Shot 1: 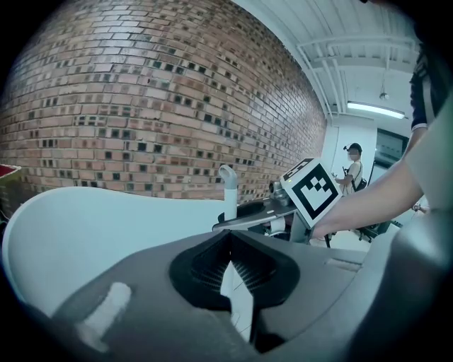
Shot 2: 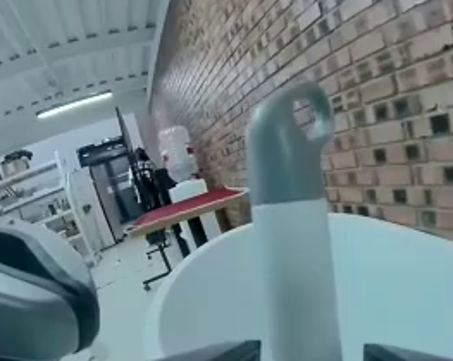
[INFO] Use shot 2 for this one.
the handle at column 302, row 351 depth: 6.4 centimeters
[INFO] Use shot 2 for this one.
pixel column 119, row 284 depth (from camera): 293.6 centimeters
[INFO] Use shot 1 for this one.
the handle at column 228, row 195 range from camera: 16.9 centimeters
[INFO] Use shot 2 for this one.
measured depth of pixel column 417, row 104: 48.5 centimeters
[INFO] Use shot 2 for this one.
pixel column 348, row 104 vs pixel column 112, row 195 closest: pixel column 348, row 104
